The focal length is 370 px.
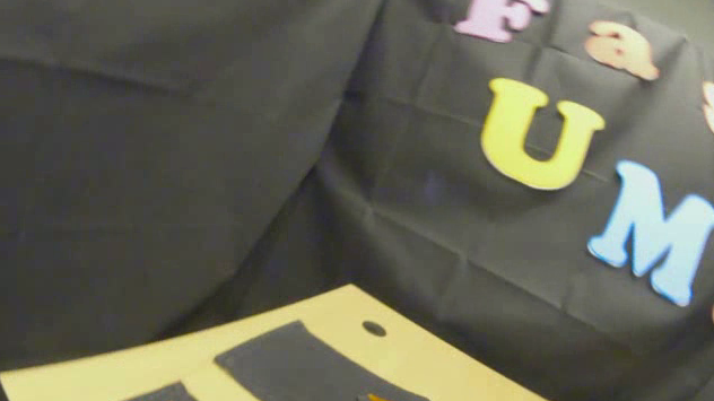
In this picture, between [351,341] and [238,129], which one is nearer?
[351,341]

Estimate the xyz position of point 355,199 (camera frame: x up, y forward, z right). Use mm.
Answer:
(6, 1493, -5)

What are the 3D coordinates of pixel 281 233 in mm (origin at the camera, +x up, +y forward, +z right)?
(-178, 1700, -358)

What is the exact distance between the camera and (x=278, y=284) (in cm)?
164.7

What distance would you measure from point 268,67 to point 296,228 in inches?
32.80

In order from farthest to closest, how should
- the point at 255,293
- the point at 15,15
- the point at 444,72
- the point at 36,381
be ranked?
the point at 255,293
the point at 444,72
the point at 15,15
the point at 36,381

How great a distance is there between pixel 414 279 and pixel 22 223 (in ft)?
4.163

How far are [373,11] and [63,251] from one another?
165.5 cm

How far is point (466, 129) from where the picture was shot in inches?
50.32

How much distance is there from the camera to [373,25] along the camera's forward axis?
159.6 centimetres

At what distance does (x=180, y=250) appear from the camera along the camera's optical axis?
1.184 m

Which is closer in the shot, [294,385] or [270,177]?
[294,385]

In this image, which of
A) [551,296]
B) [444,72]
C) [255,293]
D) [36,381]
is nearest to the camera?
[36,381]

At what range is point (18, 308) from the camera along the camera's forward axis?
656 millimetres

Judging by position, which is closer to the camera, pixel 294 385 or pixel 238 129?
pixel 294 385

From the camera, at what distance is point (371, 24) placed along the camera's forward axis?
158.2 centimetres

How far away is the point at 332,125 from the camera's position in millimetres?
1637

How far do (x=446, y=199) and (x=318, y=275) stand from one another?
2.191 feet

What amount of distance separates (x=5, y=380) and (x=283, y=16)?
1379 mm

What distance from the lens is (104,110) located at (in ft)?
2.490

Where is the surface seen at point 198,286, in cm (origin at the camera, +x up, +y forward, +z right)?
(-40.1, 134.8, -64.8)

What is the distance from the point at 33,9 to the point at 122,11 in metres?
0.248

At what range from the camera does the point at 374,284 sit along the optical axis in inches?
53.53
